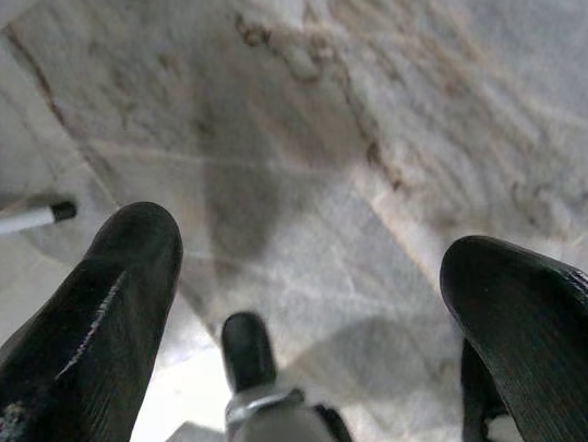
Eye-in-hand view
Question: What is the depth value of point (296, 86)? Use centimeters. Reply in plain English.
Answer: Point (296, 86) lies at roughly 69.7 cm from the camera.

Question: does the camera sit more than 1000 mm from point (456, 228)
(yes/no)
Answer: no

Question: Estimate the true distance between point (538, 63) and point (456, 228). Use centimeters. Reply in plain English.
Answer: The estimated distance from point (456, 228) to point (538, 63) is 32.3 cm.

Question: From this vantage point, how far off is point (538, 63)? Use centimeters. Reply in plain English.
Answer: Looking through the camera, point (538, 63) is about 74.6 cm away.

